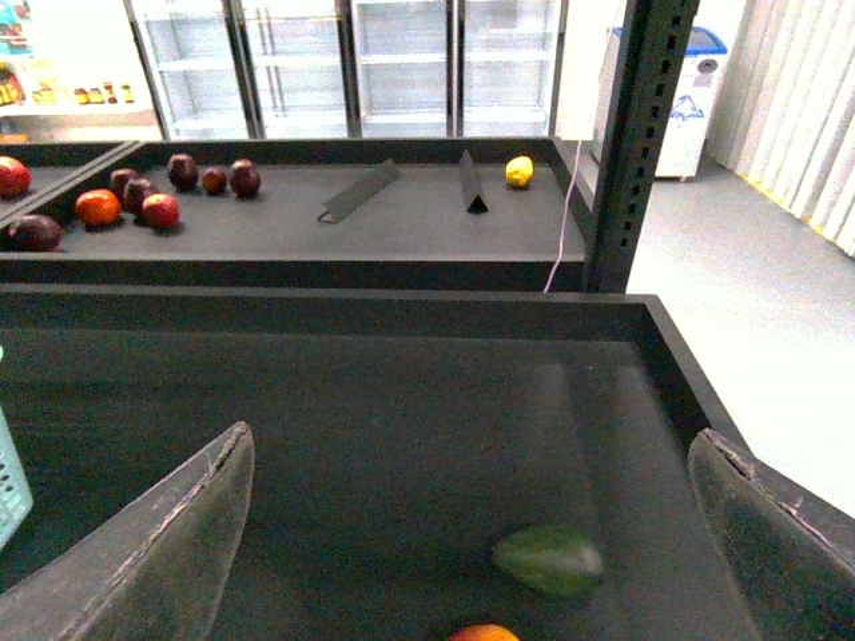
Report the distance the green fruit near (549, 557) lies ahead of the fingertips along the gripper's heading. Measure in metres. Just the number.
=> 0.221
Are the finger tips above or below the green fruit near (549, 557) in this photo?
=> above
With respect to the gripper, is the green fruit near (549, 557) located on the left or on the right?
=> right
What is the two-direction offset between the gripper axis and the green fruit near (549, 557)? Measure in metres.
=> right by 0.097; down by 0.333
